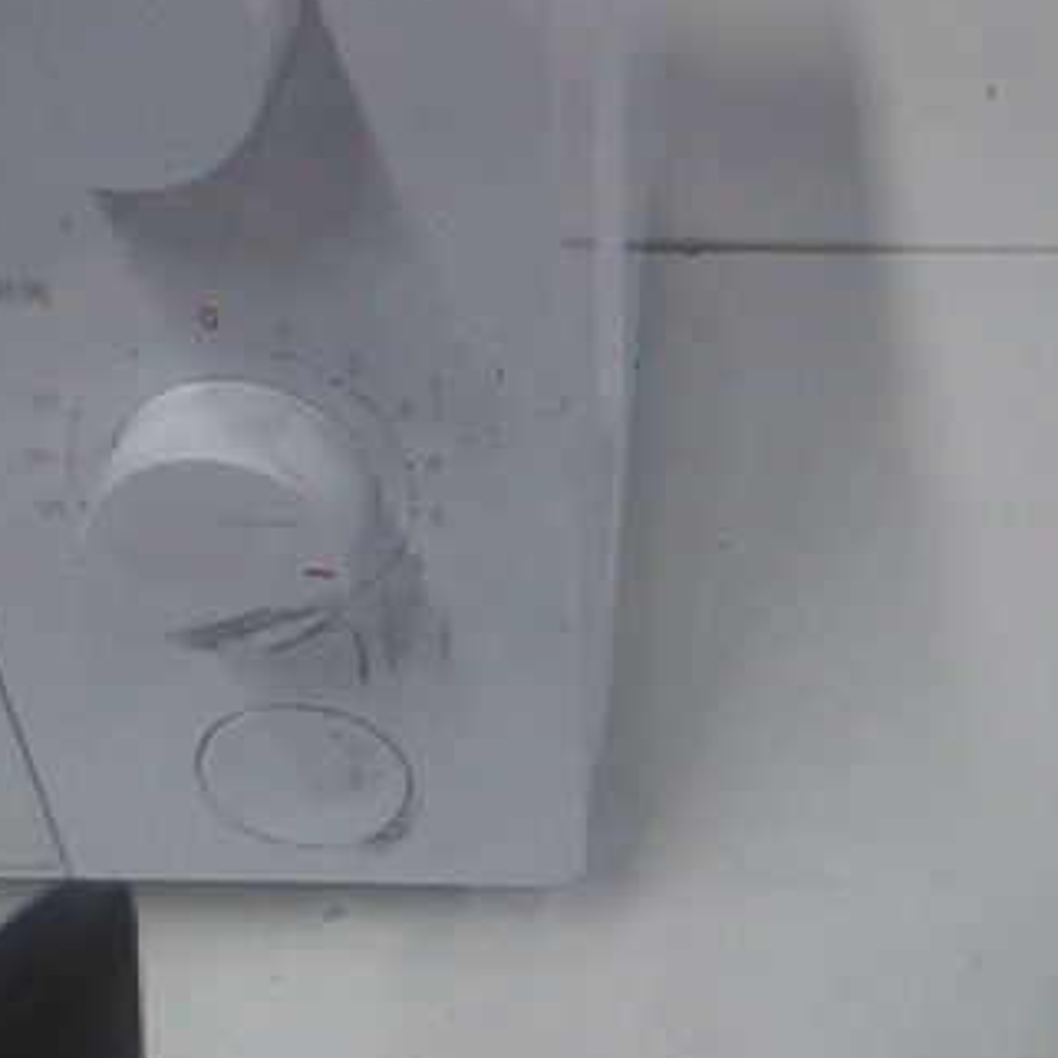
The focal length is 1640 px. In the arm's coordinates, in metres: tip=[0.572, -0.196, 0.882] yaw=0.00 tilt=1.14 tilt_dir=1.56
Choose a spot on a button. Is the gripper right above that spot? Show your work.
Button: pixel (304, 772)
Spot straight below the gripper: below the image
Error right in the image ~ -0.046 m
Error up in the image ~ 0.109 m
Image right, in the arm's axes = (cos(yaw), sin(yaw)) = (cos(0.00), sin(0.00)) = (1.000, 0.000)
Image up, in the arm's axes = (-sin(yaw), cos(yaw)) = (0.000, 1.000)
Move = error right * image right + error up * image up = -0.046 * (1.000, 0.000) + 0.109 * (0.000, 1.000) = (-0.046, 0.109) m
Target = tip + move = (0.572, -0.196) + (-0.046, 0.109) = (0.526, -0.087) m
Length of the move = sqrt((-0.046)**2 + 0.109**2) = 0.118 m
Lined up (within 0.02 m)? 0.118 >= 0.02, so no
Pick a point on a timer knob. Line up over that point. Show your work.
Timer knob: pixel (229, 505)
Spot straight below the gripper: below the image
Error right in the image ~ -0.047 m
Error up in the image ~ 0.097 m
Image right, in the arm's axes = (cos(yaw), sin(yaw)) = (cos(0.00), sin(0.00)) = (1.000, 0.000)
Image up, in the arm's axes = (-sin(yaw), cos(yaw)) = (0.000, 1.000)
Move = error right * image right + error up * image up = -0.047 * (1.000, 0.000) + 0.097 * (0.000, 1.000) = (-0.047, 0.097) m
Target = tip + move = (0.572, -0.196) + (-0.047, 0.097) = (0.525, -0.099) m
Length of the move = sqrt((-0.047)**2 + 0.097**2) = 0.108 m
Lined up to begin with (within 0.02 m)? 0.108 >= 0.02, so no
